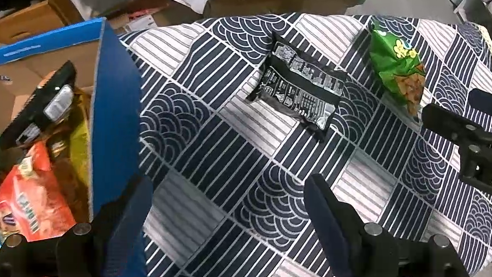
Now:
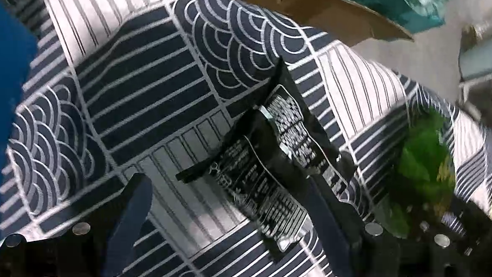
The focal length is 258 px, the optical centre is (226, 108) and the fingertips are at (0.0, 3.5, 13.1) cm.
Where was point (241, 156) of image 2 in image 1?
[272, 76]
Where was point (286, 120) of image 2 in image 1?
[288, 56]
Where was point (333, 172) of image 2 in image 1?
[331, 77]
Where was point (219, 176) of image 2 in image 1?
[265, 87]
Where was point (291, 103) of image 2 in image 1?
[286, 47]
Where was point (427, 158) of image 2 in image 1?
[388, 51]
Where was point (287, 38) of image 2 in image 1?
[274, 23]
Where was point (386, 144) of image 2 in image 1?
[363, 57]
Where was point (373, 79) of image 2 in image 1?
[336, 25]
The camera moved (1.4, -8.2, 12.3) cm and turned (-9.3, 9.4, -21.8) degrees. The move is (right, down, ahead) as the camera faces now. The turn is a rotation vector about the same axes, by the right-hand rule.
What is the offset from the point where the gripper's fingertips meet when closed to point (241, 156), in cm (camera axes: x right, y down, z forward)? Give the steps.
In image 1: (272, 76)
Lens distortion: small
Without the rotation = (272, 76) rotated by (9.3, -9.4, 21.8) degrees = (247, 46)
Disparity in y = 46 - 156 = -110 px
Pixels from centre = 46 - 108 = -62 px
Depth = (focal length * move down - pixels from centre * move ahead) / disparity = (258 * (-8.2) - (-62) * 12.3) / (-110) = (-2115.6 - (-762.6)) / (-110) = -1353 / (-110) = 12.3 cm
Right of the camera = (x - centre x) * depth / focal length = (241 - 226) * 12.3 / 258 = 0.7 cm
Down from the camera = (y - centre y) * depth / focal length = (156 - 108) * 12.3 / 258 = 2.3 cm
Offset = (right, down, depth) - fingertips = (0.7, 2.3, 12.3) - (0.0, 3.5, 13.1) = (0.7, -1.2, -0.8) cm
Is that point where the fingertips would close? maybe
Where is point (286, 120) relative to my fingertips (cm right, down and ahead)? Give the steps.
In image 1: (288, 56)
Lens distortion: small
Without the rotation = (288, 56) rotated by (9.3, -9.4, 21.8) degrees = (270, 33)
Disparity in y = 33 - 120 = -87 px
Pixels from centre = 33 - 108 = -75 px
Depth = (focal length * move down - pixels from centre * move ahead) / disparity = (258 * (-8.2) - (-75) * 12.3) / (-87) = (-2115.6 - (-922.5)) / (-87) = -1193.1 / (-87) = 13.7 cm
Right of the camera = (x - centre x) * depth / focal length = (286 - 226) * 13.7 / 258 = 3.2 cm
Down from the camera = (y - centre y) * depth / focal length = (120 - 108) * 13.7 / 258 = 0.6 cm
Offset = (right, down, depth) - fingertips = (3.2, 0.6, 13.7) - (0.0, 3.5, 13.1) = (3.2, -2.9, 0.6) cm
Is that point where the fingertips would close? no
